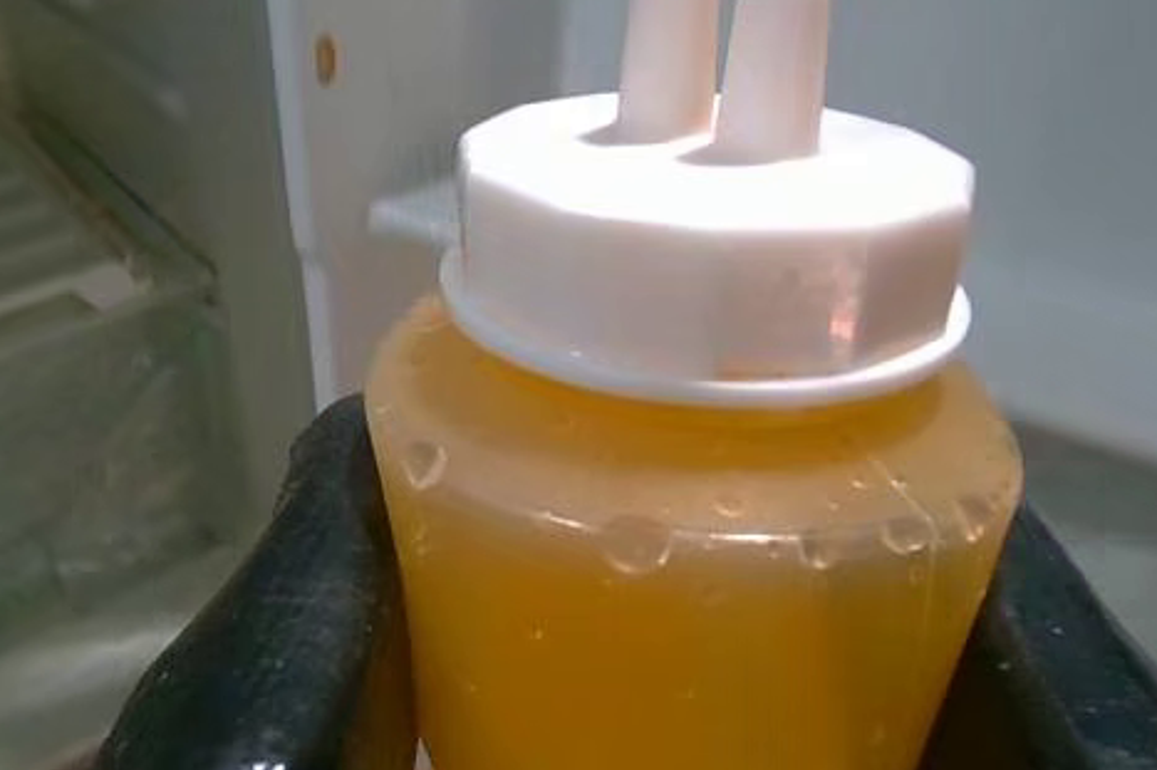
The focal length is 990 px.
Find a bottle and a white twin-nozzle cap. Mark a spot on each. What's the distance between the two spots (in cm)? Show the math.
Bottle: pixel (702, 476), depth ≈ 6.0 cm
White twin-nozzle cap: pixel (680, 241), depth ≈ 5.7 cm
Offset across the image ≈ 1.4 cm
Depth offset = 6.0 - 5.7 = 0.3 cm
Distance = √(offset across the image² + depth offset²) = √(1.4² + 0.3²) = 1.4 cm
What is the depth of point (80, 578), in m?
0.618
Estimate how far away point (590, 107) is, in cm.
7.1
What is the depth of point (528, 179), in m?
0.061
